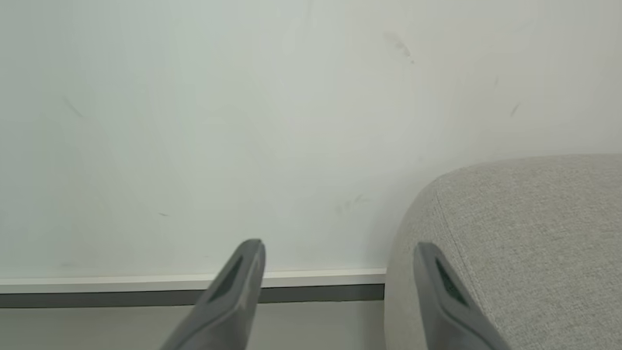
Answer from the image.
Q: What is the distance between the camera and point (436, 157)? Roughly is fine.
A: 53 centimeters
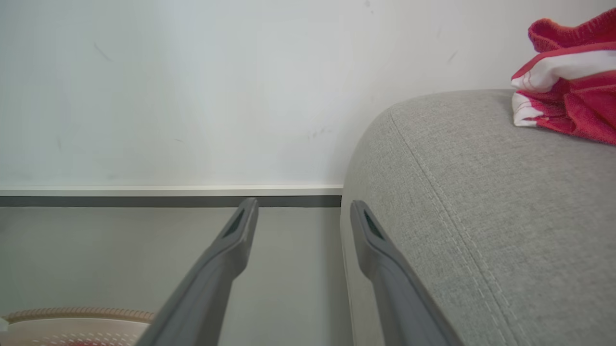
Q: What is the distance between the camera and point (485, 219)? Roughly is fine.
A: 14 centimeters
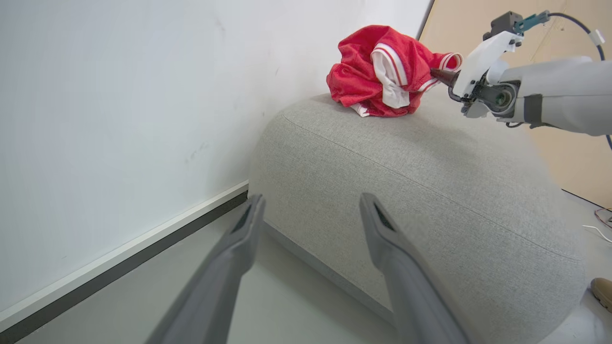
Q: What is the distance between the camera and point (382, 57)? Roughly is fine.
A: 38 centimeters
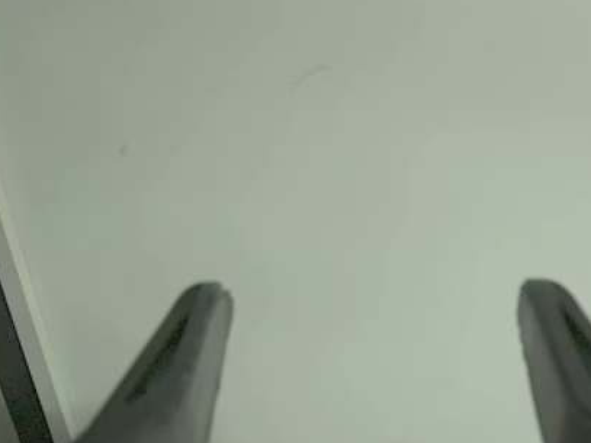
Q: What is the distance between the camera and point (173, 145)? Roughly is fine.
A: 63 centimeters
